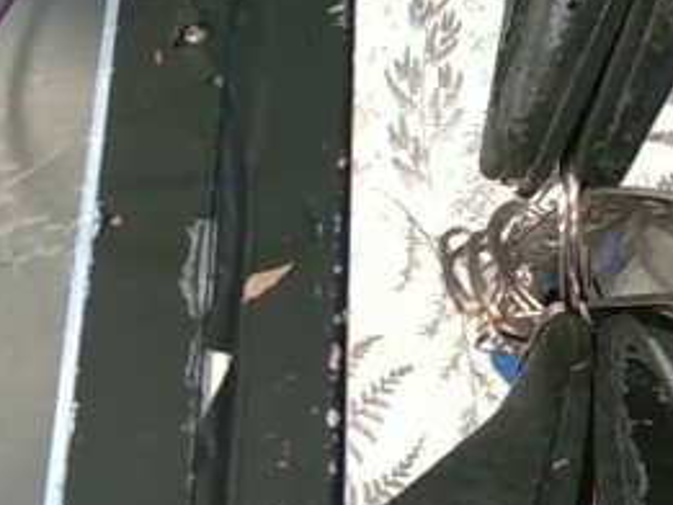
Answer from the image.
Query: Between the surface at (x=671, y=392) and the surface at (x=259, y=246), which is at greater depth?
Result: The surface at (x=259, y=246)
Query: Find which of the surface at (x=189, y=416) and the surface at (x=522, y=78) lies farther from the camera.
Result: The surface at (x=189, y=416)
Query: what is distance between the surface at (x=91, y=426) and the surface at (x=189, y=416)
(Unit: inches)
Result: Roughly 1.8 inches
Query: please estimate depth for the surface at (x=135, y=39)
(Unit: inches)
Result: Roughly 22.7 inches
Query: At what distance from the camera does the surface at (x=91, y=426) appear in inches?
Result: Roughly 20.1 inches
